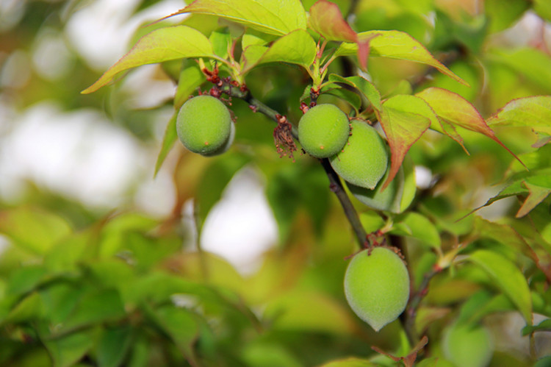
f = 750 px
(1) Any idea how wide the green fruit at (x=377, y=286) is? (Unit: centimeters) Return JSON.
Solution: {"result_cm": 2.1}
(2) Let me know the depth of the green fruit at (x=377, y=286). (Unit: centimeters) Return JSON.
Solution: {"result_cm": 24.4}
(3) Can you tell how far the reddish leaf at (x=398, y=50) is from the camera? (Unit: centimeters) Return JSON.
Solution: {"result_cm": 23.1}
(4) How much distance separates the camera from the green leaf at (x=159, y=51)? (Unit: centimeters) Return JSON.
Solution: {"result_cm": 23.6}
